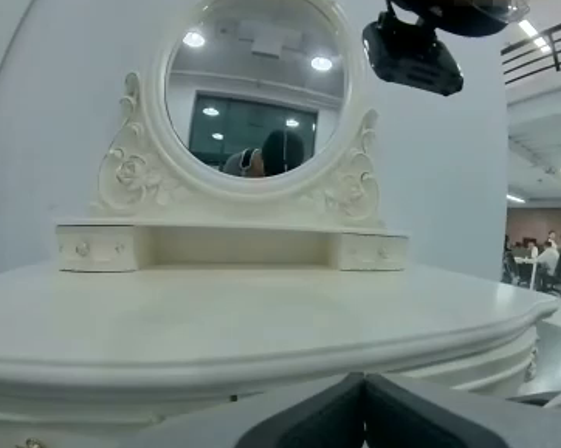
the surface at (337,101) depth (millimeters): 613
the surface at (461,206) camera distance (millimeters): 658
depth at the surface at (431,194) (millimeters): 638
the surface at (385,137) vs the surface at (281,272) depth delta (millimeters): 172
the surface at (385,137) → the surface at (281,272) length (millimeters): 482
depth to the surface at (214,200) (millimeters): 534
